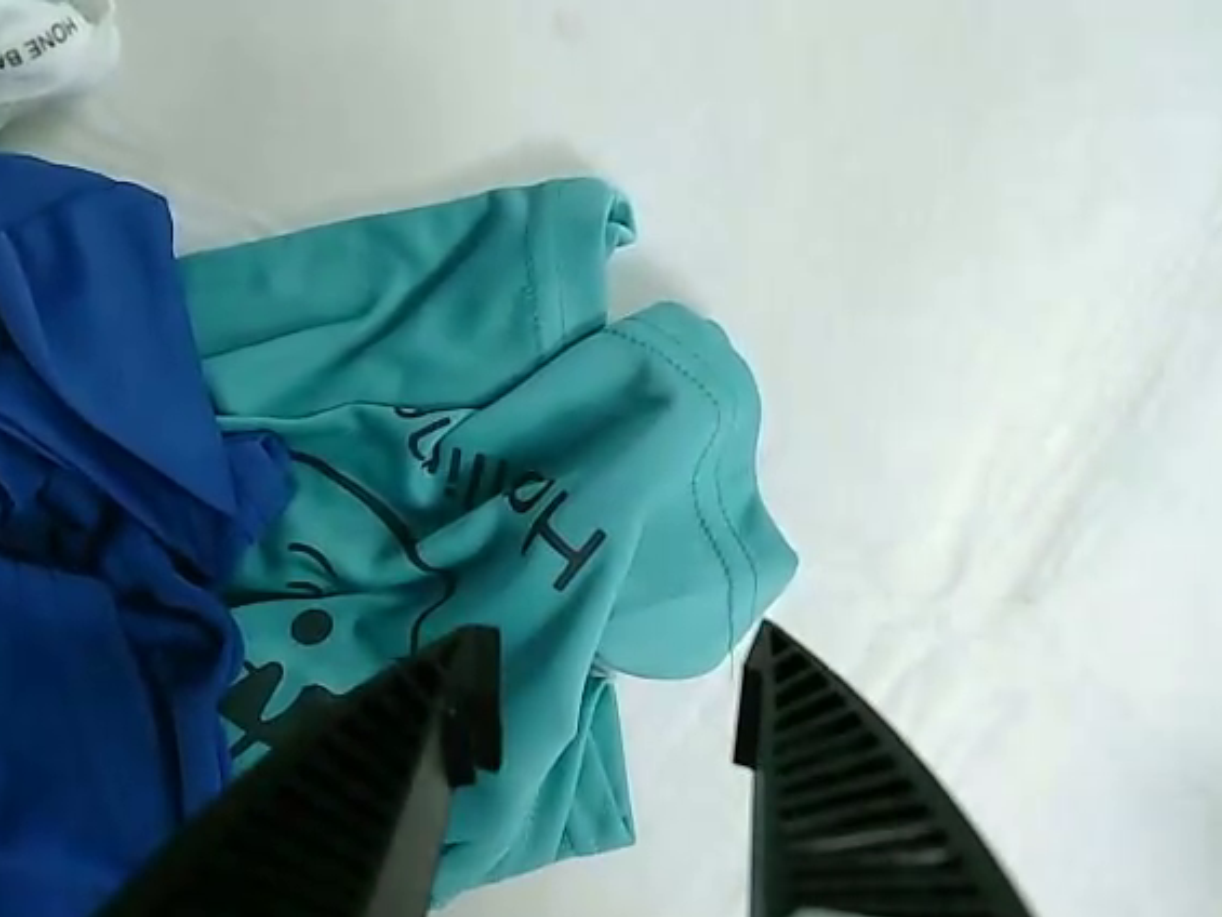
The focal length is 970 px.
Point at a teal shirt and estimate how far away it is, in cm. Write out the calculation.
Position in the image: (520, 463)
Edges: (422, 208), (555, 859)
Size in the image = sqrt((555 - 422)^2 + (859 - 208)^2) = 664 px
Real size ≈ 17.6 cm
Distance from the camera = focal length * real size / size in the image = 970 * 17.6 / 664 = 25.7 cm
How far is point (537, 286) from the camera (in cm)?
24.0
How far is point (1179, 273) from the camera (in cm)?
25.3
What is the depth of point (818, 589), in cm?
26.1
